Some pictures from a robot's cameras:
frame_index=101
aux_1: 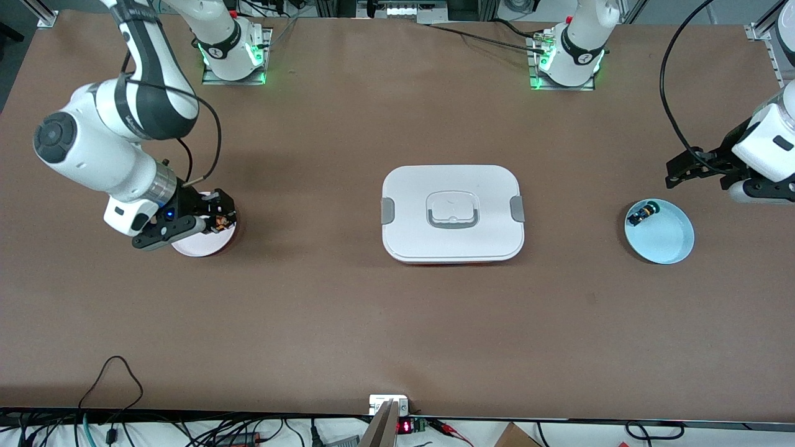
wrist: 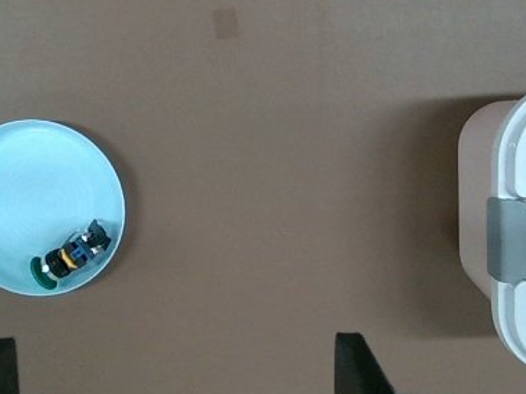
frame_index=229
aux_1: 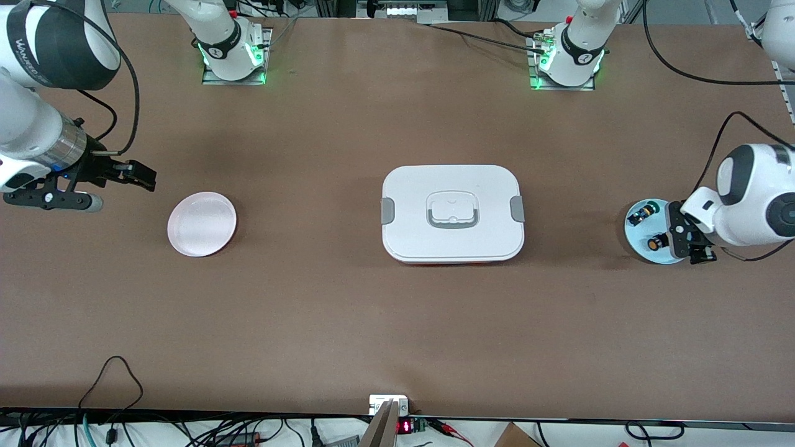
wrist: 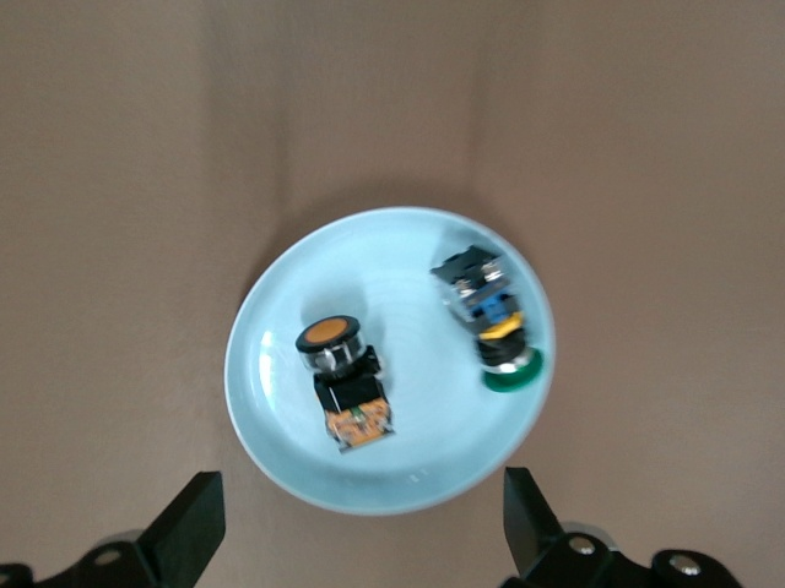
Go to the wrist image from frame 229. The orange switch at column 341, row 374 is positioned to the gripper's left.
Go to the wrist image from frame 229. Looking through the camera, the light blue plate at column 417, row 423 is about two hundred ninety-nine millimetres away.
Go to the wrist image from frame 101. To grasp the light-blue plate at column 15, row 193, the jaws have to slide left.
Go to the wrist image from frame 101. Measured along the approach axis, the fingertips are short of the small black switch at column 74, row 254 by three hundred sixty-three millimetres.
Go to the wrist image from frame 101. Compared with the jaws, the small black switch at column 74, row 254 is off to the left.
